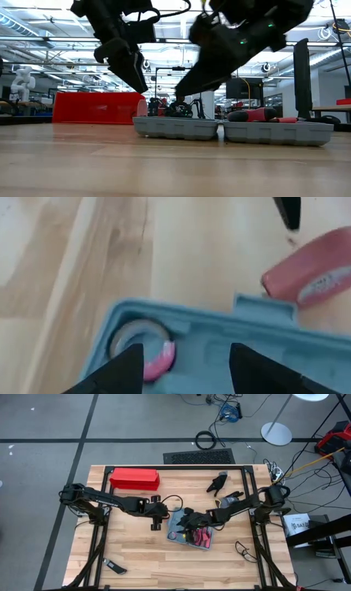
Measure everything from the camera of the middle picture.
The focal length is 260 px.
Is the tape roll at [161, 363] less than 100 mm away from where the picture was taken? no
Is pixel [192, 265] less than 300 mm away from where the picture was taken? yes
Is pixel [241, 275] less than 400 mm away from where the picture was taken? yes
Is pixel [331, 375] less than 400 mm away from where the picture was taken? yes
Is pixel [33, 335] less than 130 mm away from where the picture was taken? no
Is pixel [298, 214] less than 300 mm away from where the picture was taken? yes
